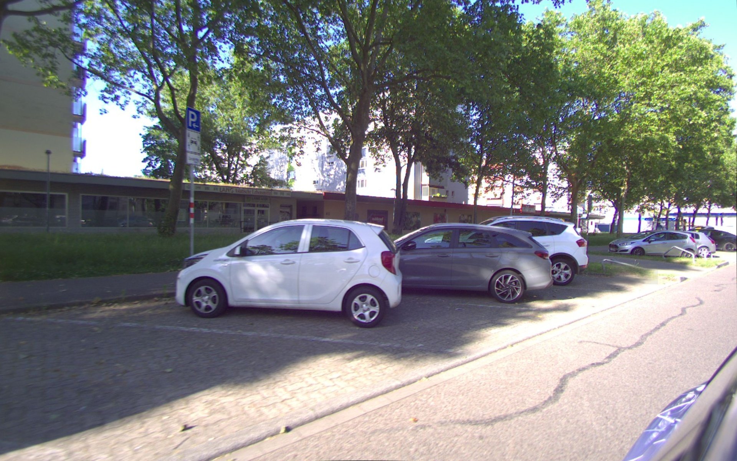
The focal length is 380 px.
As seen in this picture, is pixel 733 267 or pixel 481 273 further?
pixel 733 267

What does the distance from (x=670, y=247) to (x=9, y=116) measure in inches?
1453

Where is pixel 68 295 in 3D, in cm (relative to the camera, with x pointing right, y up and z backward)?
(-489, -110, -631)

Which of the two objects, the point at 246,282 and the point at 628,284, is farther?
the point at 628,284

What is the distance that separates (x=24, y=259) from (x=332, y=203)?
27733 mm

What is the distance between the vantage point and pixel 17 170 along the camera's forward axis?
19438 mm

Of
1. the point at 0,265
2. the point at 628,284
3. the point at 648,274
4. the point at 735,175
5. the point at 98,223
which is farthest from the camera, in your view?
the point at 735,175

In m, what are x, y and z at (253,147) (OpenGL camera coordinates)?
(-13.08, 9.06, -45.50)

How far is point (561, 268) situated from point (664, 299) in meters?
2.15

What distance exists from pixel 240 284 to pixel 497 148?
72.0ft

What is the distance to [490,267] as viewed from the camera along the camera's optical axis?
7464 mm

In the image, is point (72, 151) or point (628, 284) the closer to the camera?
point (628, 284)

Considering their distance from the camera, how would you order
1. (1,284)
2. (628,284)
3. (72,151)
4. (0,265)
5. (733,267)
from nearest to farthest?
1. (1,284)
2. (0,265)
3. (628,284)
4. (733,267)
5. (72,151)

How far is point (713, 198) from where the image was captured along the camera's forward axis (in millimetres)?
60609

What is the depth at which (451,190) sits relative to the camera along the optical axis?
52199 millimetres

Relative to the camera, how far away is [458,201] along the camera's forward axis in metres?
45.8

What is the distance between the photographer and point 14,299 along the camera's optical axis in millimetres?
5915

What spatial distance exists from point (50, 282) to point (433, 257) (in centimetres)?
734

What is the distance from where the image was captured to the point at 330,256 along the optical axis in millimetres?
5533

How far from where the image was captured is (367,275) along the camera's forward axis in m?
5.43

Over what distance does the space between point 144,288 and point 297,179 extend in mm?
60634

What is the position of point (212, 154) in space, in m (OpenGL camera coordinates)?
(-17.99, 8.19, -45.27)

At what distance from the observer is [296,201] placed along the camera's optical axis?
108 feet
